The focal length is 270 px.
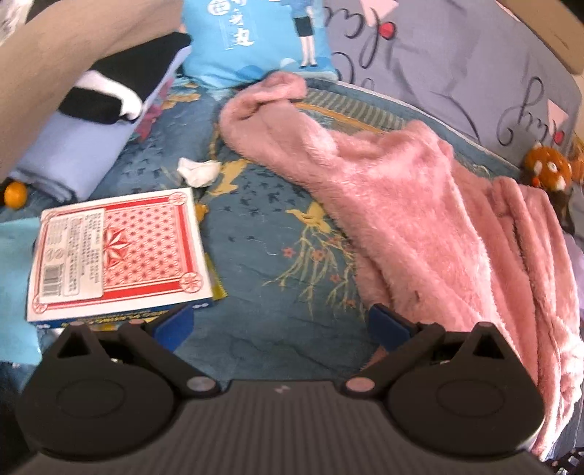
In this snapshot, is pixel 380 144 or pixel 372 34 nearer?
pixel 380 144

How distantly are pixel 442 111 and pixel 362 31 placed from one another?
0.887 ft

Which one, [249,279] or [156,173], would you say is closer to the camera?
[249,279]

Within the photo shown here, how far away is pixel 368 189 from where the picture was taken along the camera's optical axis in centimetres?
28.3

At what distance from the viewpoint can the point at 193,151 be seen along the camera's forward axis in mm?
353

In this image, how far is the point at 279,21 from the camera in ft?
1.220

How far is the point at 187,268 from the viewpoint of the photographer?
0.215m

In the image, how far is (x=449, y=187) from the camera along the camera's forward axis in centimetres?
32.7

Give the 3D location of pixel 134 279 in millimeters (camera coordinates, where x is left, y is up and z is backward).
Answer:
(120, -32, -197)

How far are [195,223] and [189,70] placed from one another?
12.55 inches

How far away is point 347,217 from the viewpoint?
0.269m

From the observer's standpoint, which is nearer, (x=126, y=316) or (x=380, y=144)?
(x=126, y=316)

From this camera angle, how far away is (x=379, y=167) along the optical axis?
11.90 inches

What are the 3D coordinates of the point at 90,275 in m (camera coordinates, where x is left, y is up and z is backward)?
(0.161, -0.030, -0.185)

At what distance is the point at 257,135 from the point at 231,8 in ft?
0.832

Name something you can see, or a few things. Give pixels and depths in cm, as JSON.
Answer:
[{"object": "bedspread", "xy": [263, 227], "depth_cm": 27.6}, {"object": "pink fleece garment", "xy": [420, 205], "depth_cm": 29.4}]

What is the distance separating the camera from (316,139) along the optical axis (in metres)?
0.304
